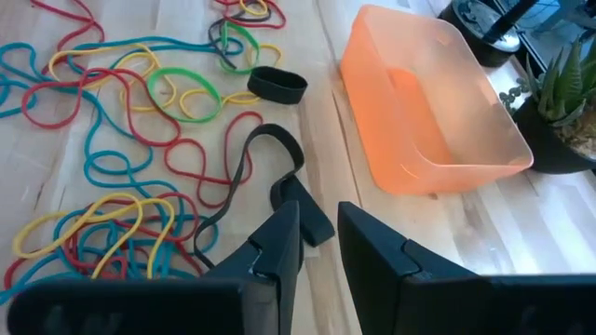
Q1. how much distance between gripper fingers and the small spiky green plant @ (563, 88)
A. 594 mm
B. 328 mm
A1. B

Q2. Which side would I find the translucent orange bin @ (443, 142) on relative to my fingers, left or right?
A. left
B. right
A2. B

Q3. What is the forward (approach-axis) distance from the jaw tips to the translucent orange bin @ (443, 142)?
A. 379 mm
B. 225 mm
A3. B

